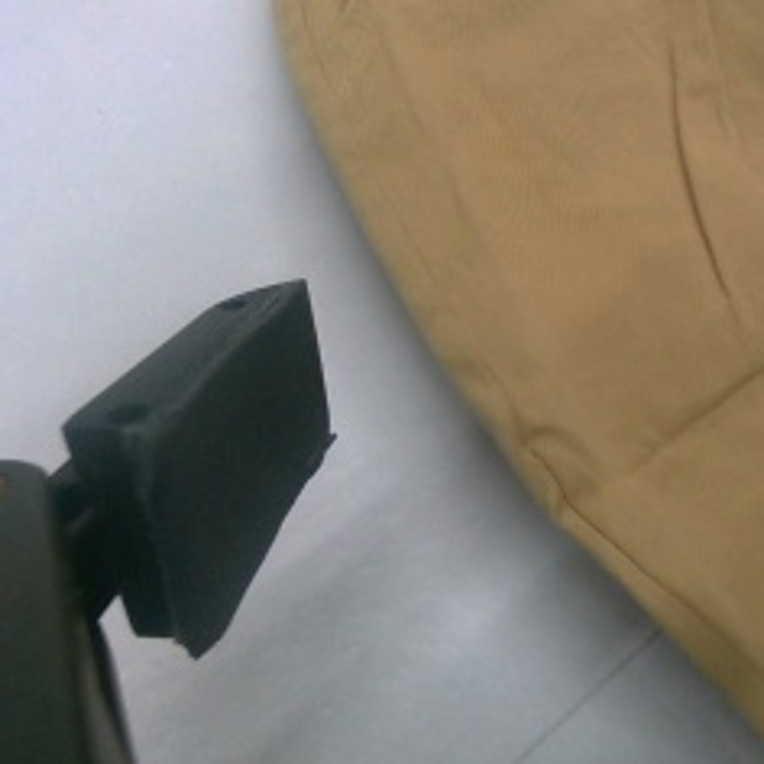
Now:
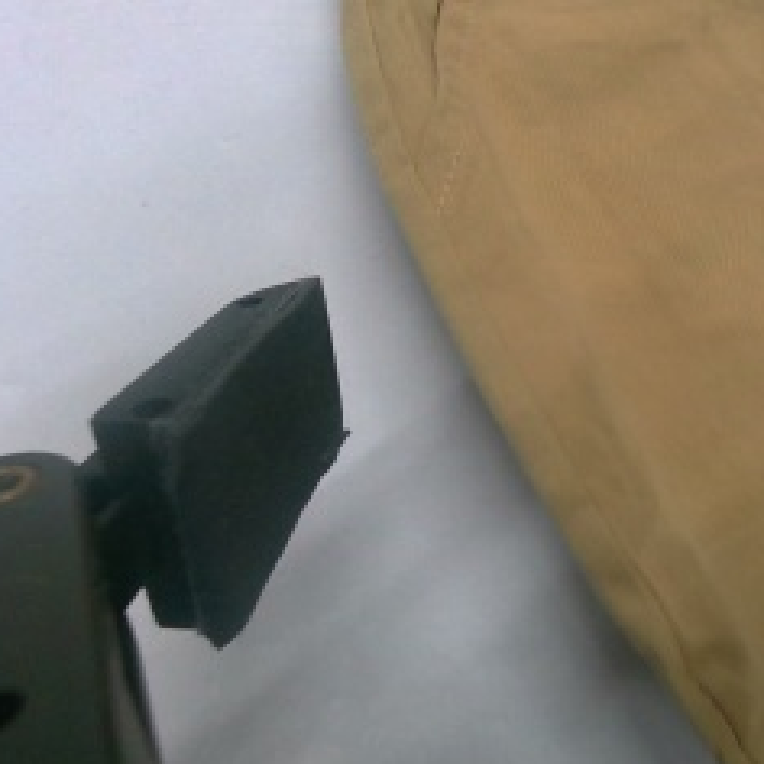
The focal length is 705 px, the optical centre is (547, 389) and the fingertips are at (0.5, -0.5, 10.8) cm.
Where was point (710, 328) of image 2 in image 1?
[584, 211]
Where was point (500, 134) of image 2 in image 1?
[408, 58]
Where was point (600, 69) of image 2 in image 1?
[497, 6]
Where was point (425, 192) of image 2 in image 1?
[353, 132]
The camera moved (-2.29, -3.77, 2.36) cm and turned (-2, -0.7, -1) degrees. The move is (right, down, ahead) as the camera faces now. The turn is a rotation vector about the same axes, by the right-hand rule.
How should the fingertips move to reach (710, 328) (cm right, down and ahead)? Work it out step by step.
Match in image 1: (584, 211)
Lens distortion: small
Corrected for the turn = (584, 211) rotated by (2, 0.7, 1) degrees = (596, 185)
Shift in y = 185 − 328 = -143 px
Pixels from centre = 185 − 389 = -204 px
Depth = (focal length × move down − pixels from centre × move ahead) ÷ shift = (705 × (-3.77) − (-204) × 2.36) ÷ (-143) = (-2657.85 − (-481.44)) ÷ (-143) = -2176.41 ÷ (-143) = 15.2 cm
Right of the camera = (x − centre x) × depth ÷ focal length = (710 − 547) × 15.2 ÷ 705 = 3.5 cm
Down from the camera = (y − centre y) × depth ÷ focal length = (328 − 389) × 15.2 ÷ 705 = -1.3 cm
From the fingertips = (right, down, depth) − fingertips = (3.5, -1.3, 15.2) − (0.5, -0.5, 10.8) = (3.0, -0.8, 4.4) cm
If I closed now, would that point be between the fingertips? no
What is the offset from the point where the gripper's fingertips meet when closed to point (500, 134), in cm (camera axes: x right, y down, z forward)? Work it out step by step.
Match in image 1: (408, 58)
Lens distortion: small
Corrected for the turn = (408, 58) rotated by (2, 0.7, 1) degrees = (421, 26)
Shift in y = 26 − 134 = -108 px
Pixels from centre = 26 − 389 = -363 px
Depth = (focal length × move down − pixels from centre × move ahead) ÷ shift = (705 × (-3.77) − (-363) × 2.36) ÷ (-108) = (-2657.85 − (-856.68)) ÷ (-108) = -1801.17 ÷ (-108) = 16.7 cm
Right of the camera = (x − centre x) × depth ÷ focal length = (500 − 547) × 16.7 ÷ 705 = -1.1 cm
Down from the camera = (y − centre y) × depth ÷ focal length = (134 − 389) × 16.7 ÷ 705 = -6.0 cm
From the fingertips = (right, down, depth) − fingertips = (-1.1, -6.0, 16.7) − (0.5, -0.5, 10.8) = (-1.6, -5.5, 5.9) cm
If I closed now, would that point be between the fingertips? no
